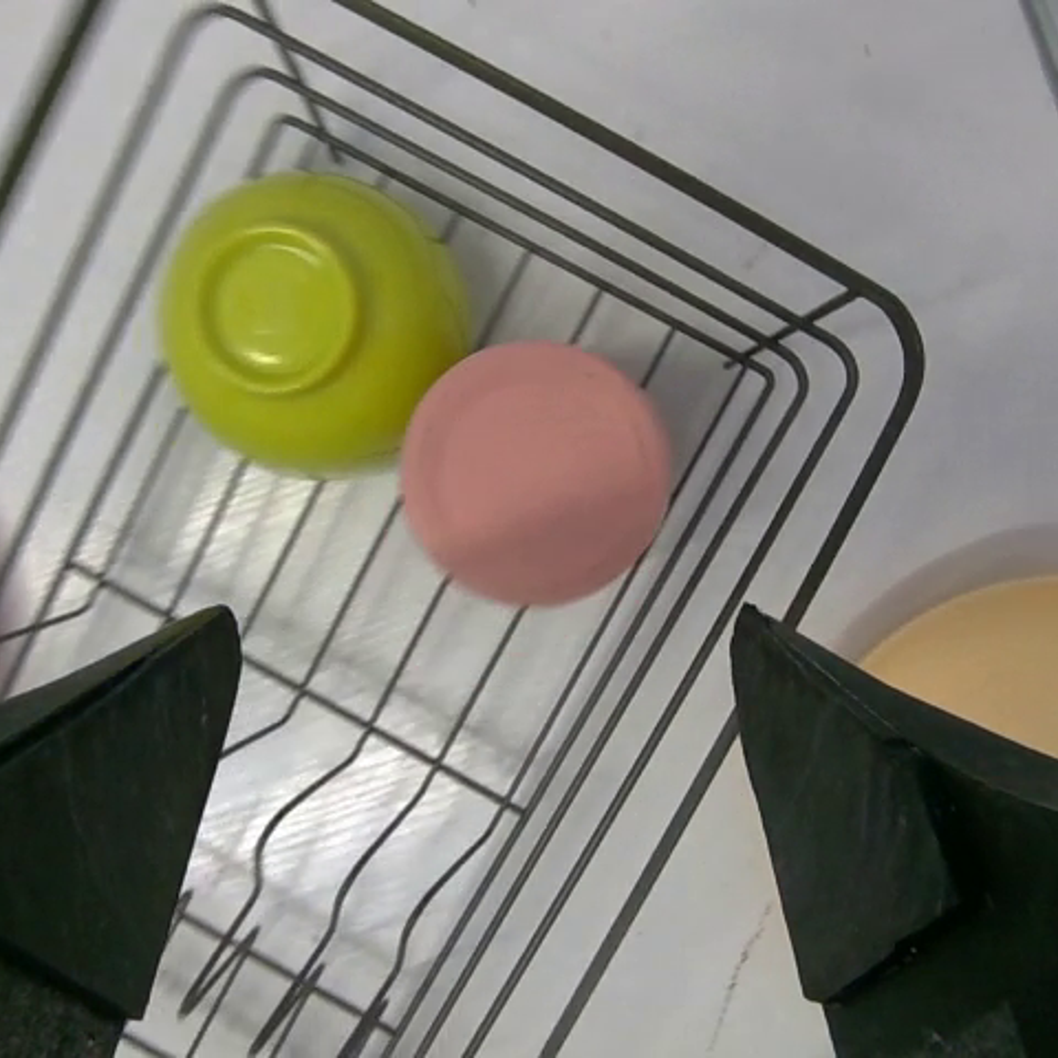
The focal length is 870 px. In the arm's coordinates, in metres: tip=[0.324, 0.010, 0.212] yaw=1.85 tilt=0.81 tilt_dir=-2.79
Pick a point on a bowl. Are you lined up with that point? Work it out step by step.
Bowl: pixel (307, 320)
Going straight down, the gripper lands at: (508, 590)
Gap right in the image ~ -0.069 m
Gap up in the image ~ 0.074 m
Image right, in the arm's axes = (cos(yaw), sin(yaw)) = (cos(1.85), sin(1.85)) = (-0.276, 0.961)
Image up, in the arm's axes = (-sin(yaw), cos(yaw)) = (-0.961, -0.276)
Move = gap right * image right + gap up * image up = -0.069 * (-0.276, 0.961) + 0.074 * (-0.961, -0.276) = (-0.052, -0.087) m
Goal = tip + move = (0.324, 0.010) + (-0.052, -0.087) = (0.272, -0.077) m
Distance to move = sqrt((-0.052)**2 + (-0.087)**2) = 0.101 m
Lined up (within 0.02 m)? 0.101 >= 0.02, so no
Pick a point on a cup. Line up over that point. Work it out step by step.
Cup: pixel (534, 468)
Going straight down, the gripper lands at: (508, 590)
Gap right in the image ~ 0.006 m
Gap up in the image ~ 0.028 m
Image right, in the arm's axes = (cos(yaw), sin(yaw)) = (cos(1.85), sin(1.85)) = (-0.276, 0.961)
Image up, in the arm's axes = (-sin(yaw), cos(yaw)) = (-0.961, -0.276)
Move = gap right * image right + gap up * image up = 0.006 * (-0.276, 0.961) + 0.028 * (-0.961, -0.276) = (-0.029, -0.002) m
Goal = tip + move = (0.324, 0.010) + (-0.029, -0.002) = (0.295, 0.008) m
Distance to move = sqrt((-0.029)**2 + (-0.002)**2) = 0.029 m
Lined up before moving (within 0.02 m)? 0.029 >= 0.02, so no
